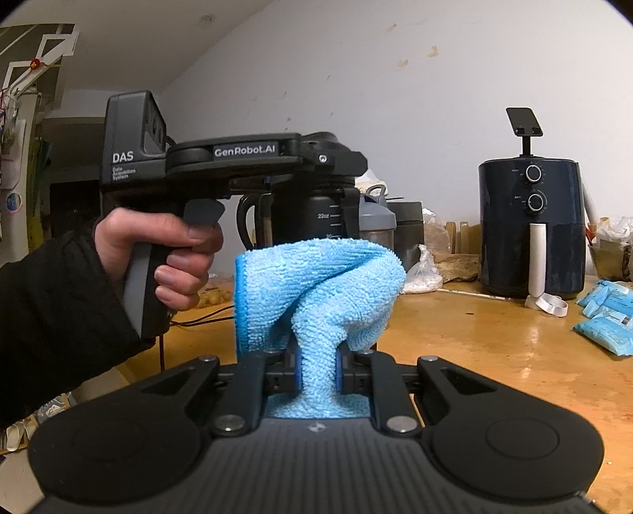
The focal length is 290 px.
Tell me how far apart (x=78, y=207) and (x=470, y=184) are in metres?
4.615

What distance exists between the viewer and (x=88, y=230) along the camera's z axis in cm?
18.4

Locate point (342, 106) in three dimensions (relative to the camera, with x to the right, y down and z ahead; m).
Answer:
(0.125, -0.706, 1.158)

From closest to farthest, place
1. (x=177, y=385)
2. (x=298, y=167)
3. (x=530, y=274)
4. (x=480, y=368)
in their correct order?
(x=177, y=385) → (x=298, y=167) → (x=480, y=368) → (x=530, y=274)

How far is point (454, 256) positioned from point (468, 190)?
279 mm

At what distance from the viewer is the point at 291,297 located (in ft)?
0.355

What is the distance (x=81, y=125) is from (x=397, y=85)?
2779 millimetres

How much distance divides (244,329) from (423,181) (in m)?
1.060

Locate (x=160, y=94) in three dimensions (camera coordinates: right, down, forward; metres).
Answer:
(-1.500, -1.686, 2.225)

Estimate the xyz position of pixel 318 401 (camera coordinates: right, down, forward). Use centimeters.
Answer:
(0.2, 4.8, 9.8)

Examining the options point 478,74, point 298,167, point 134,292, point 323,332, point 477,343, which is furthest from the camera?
point 478,74

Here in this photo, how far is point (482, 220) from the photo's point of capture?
576mm

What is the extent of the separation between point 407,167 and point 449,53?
1.702 ft

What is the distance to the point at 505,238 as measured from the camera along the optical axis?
50.6 cm

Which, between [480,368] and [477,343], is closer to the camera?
[480,368]

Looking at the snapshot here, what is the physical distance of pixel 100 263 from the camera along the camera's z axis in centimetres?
18.0

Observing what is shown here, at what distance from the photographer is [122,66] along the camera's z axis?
1589 mm

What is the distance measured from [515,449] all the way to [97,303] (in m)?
0.252

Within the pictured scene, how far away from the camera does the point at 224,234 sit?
71.30 inches

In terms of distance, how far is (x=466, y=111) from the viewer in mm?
847

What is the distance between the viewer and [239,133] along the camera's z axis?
1.596 metres

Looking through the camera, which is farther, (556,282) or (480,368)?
(556,282)

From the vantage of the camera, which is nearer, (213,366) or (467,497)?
(467,497)
